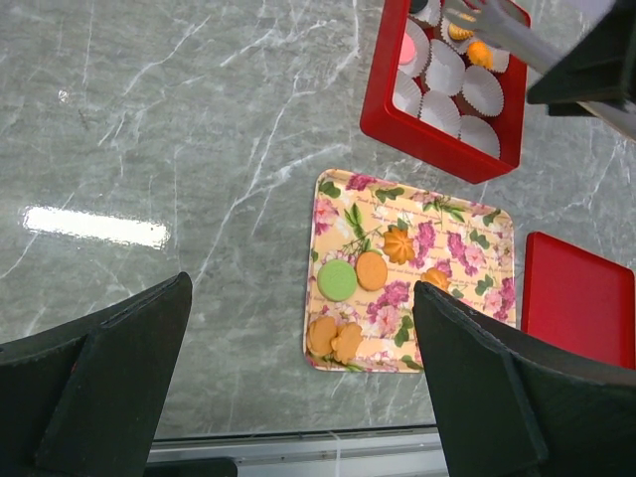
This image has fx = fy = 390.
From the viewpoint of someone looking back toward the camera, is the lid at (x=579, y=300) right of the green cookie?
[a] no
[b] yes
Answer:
a
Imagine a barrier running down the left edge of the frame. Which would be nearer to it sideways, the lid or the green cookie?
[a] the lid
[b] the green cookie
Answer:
b
